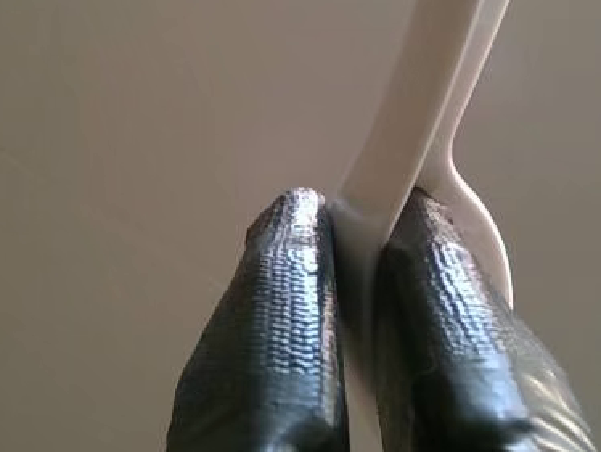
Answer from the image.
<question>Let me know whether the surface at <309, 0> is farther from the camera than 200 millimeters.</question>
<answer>Yes</answer>
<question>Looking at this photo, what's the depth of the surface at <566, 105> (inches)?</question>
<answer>11.2 inches</answer>
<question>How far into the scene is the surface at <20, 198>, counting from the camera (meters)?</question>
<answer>0.396 meters</answer>
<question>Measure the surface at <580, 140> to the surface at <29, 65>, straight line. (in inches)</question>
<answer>11.7 inches</answer>
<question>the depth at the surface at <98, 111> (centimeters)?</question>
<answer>36.0 centimeters</answer>
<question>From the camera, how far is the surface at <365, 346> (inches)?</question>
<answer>3.3 inches</answer>
